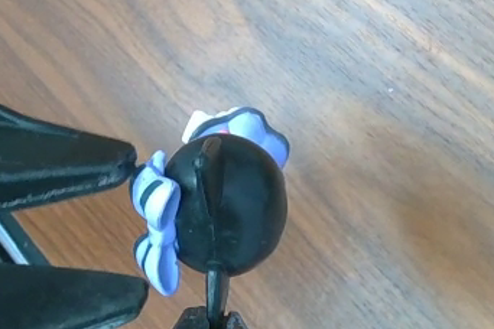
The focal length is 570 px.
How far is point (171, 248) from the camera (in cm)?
13.3
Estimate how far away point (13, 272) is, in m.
0.16
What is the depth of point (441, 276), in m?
0.26
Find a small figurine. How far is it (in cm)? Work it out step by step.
Position in the image: (213, 205)
Endpoints: (154, 154), (270, 253)
Size in the image = √((270 - 154)² + (253 - 154)²) = 153 px
Physical size ≈ 3.6 cm
Distance from the camera = focal length × physical size / size in the image = 570 × 3.6 / 153 = 13.4 cm
